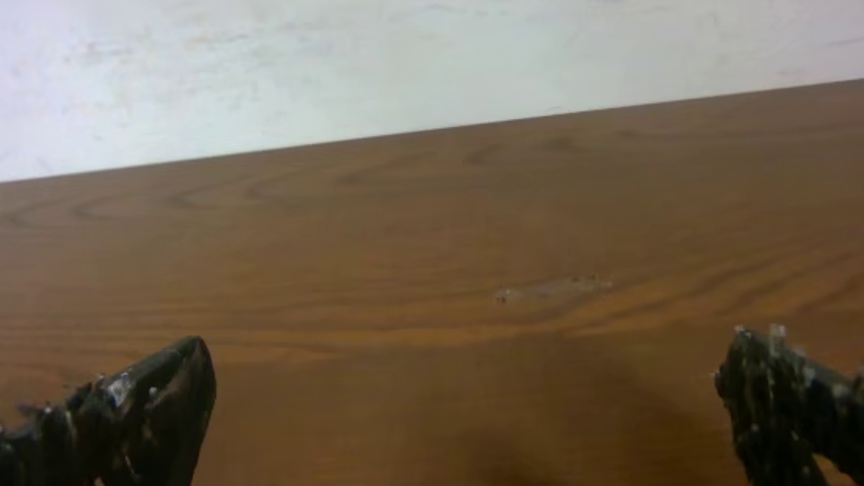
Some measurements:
In this image, how far are the gripper's fingertips from the wooden side board at (334,256), in millimetres? Number only. 334
